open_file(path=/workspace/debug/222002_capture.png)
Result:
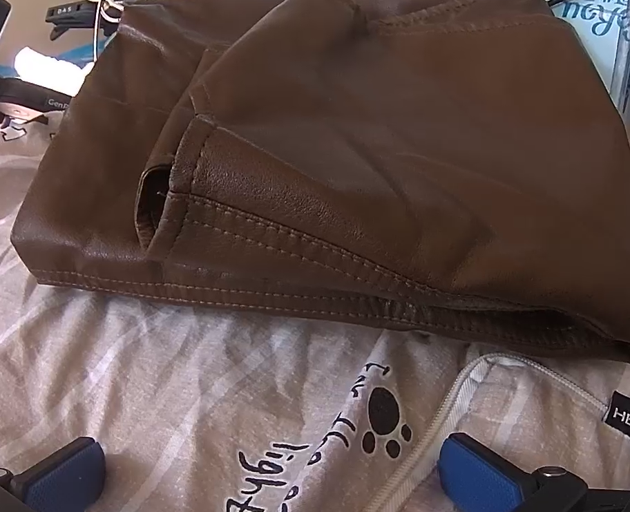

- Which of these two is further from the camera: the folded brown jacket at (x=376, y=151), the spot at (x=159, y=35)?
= spot at (x=159, y=35)
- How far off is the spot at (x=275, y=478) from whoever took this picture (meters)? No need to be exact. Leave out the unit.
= 0.13
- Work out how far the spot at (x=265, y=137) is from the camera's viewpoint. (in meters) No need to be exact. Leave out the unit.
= 0.17
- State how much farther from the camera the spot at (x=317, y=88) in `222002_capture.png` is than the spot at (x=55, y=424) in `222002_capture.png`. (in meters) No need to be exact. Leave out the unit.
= 0.07
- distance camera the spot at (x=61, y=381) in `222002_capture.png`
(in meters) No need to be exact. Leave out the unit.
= 0.16
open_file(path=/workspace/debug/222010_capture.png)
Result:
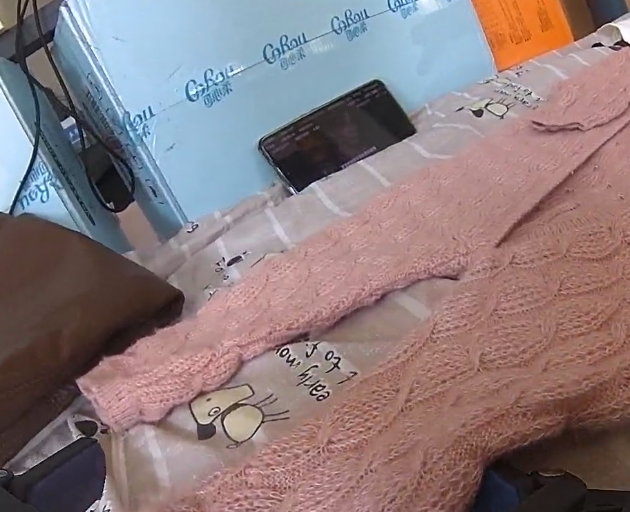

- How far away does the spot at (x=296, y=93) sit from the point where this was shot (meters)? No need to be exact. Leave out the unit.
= 0.49
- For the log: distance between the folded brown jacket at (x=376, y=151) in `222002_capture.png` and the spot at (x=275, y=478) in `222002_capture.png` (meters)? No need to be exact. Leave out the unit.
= 0.11
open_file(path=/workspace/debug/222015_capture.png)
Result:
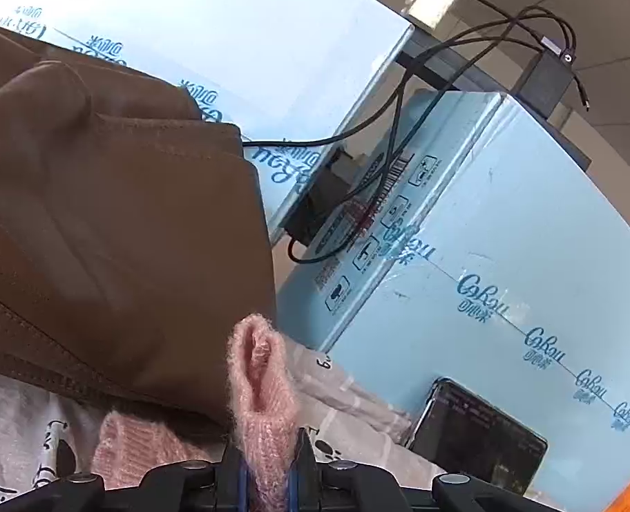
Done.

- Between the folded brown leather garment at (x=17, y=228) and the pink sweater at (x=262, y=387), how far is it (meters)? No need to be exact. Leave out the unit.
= 0.10
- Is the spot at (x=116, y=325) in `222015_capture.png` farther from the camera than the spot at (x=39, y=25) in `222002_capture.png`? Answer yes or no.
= no
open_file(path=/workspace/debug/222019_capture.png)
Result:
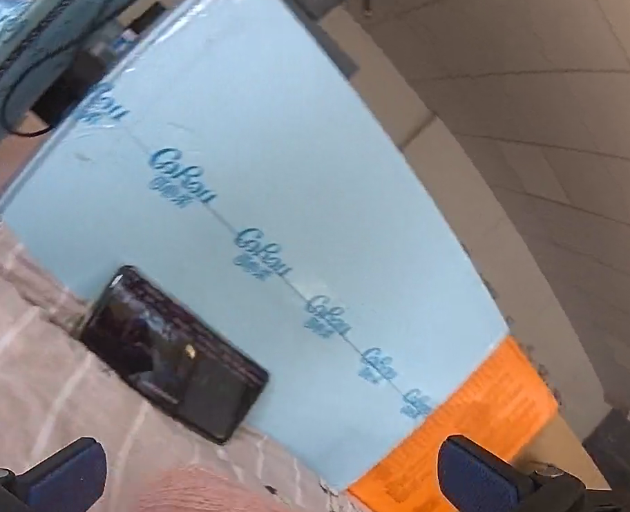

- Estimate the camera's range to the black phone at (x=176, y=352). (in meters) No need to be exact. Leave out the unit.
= 0.37
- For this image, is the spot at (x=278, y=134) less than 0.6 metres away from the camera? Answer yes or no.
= yes
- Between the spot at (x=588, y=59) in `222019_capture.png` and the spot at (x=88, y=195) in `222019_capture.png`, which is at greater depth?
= spot at (x=588, y=59) in `222019_capture.png`
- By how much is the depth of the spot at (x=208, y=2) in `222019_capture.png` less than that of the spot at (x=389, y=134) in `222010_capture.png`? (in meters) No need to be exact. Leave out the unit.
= 0.21
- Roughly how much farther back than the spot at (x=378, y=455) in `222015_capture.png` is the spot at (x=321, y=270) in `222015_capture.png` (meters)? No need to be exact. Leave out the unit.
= 0.14
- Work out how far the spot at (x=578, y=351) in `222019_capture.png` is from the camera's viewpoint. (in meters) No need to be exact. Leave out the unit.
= 5.33
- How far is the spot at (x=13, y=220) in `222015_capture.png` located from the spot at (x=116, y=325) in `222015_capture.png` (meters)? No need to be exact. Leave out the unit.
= 0.05
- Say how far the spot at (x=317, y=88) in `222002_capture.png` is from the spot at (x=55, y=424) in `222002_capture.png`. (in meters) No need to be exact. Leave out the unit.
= 0.16
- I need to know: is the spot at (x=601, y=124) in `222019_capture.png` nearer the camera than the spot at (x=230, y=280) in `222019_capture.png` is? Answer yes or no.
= no
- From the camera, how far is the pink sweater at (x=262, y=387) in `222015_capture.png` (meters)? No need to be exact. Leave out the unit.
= 0.12
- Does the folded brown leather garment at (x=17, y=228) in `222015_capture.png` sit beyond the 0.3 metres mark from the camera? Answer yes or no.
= no
